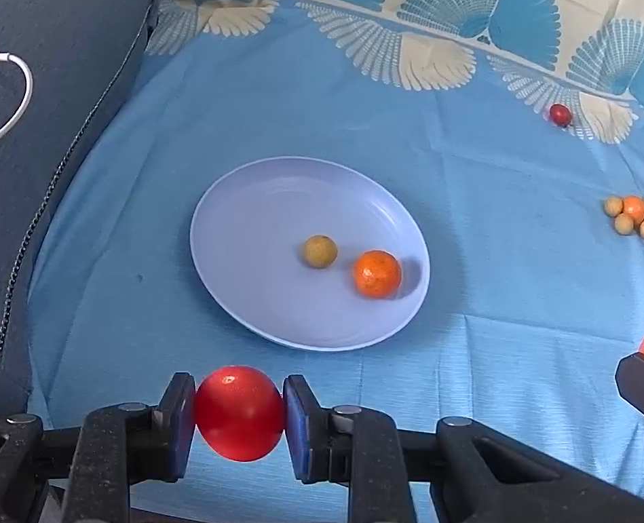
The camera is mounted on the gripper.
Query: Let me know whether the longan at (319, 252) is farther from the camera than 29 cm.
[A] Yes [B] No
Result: A
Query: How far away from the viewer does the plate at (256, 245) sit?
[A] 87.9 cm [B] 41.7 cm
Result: B
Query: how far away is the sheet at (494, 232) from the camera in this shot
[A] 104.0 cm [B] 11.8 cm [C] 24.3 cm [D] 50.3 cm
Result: D
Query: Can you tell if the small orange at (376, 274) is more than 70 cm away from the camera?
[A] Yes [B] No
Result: B
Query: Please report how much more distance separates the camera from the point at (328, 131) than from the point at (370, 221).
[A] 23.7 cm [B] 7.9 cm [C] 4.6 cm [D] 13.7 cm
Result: B
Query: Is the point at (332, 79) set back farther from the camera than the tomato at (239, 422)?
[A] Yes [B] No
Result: A
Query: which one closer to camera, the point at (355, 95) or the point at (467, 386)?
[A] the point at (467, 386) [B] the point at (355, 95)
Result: A
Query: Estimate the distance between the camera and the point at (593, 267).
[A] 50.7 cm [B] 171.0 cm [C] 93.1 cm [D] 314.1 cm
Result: A
